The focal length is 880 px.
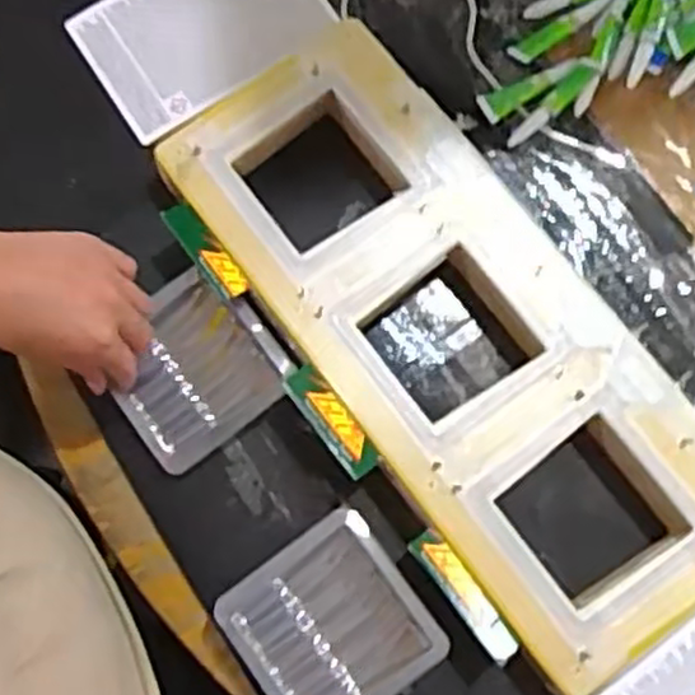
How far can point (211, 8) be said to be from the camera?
2.100 ft

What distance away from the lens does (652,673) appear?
0.539m

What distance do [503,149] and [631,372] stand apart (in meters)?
0.180

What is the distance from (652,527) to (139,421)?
13.09 inches

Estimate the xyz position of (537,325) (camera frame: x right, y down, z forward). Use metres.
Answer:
(0.117, -0.013, 0.557)

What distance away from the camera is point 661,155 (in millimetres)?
628

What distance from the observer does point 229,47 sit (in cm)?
62.6

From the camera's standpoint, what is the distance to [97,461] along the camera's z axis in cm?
56.8

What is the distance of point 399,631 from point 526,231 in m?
0.259

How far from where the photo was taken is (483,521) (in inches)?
20.81

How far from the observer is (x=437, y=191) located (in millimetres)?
570

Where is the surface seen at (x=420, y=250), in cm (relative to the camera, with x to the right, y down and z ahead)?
(4.5, -6.1, 55.9)

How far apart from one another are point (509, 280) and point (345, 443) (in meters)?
0.145

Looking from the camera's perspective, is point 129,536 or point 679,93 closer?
point 129,536

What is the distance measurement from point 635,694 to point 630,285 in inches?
10.23

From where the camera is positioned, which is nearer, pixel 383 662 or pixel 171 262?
pixel 383 662

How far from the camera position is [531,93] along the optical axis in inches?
24.81

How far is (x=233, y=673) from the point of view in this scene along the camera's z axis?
533 millimetres

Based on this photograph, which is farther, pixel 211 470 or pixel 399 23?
pixel 399 23

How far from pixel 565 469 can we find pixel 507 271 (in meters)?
0.130

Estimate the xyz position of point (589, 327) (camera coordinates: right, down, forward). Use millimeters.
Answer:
(149, -12, 559)
